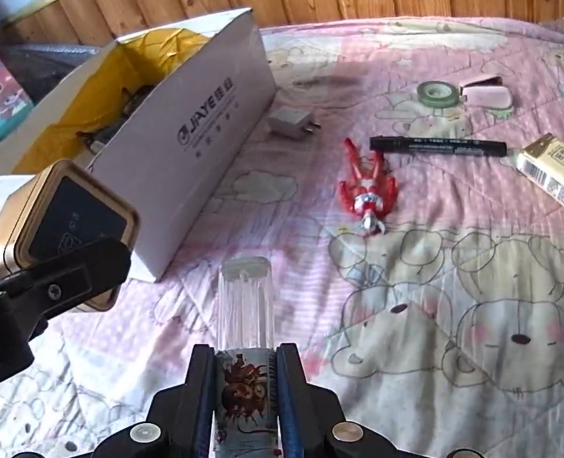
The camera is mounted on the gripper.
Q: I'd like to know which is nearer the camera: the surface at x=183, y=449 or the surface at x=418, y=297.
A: the surface at x=183, y=449
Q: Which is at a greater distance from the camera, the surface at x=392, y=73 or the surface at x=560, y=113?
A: the surface at x=392, y=73
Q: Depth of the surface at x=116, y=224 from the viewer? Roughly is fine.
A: 146 millimetres
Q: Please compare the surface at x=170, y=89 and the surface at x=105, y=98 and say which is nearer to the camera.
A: the surface at x=170, y=89
